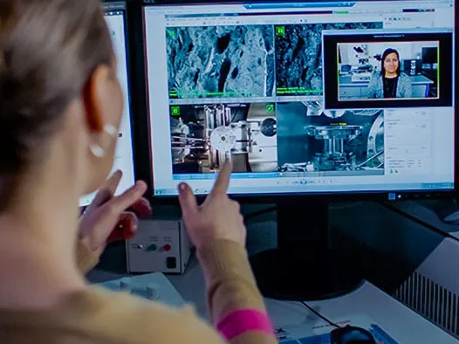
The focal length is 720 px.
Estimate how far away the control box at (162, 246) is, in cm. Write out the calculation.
Opposite edges: (125, 247), (191, 247)
Actual size ≈ 11.2 cm
Size in pixels = 191 − 125 = 66 px
Distance from the camera = focal length × actual size / size in pixels = 720 × 11.2 / 66 = 122.2 cm
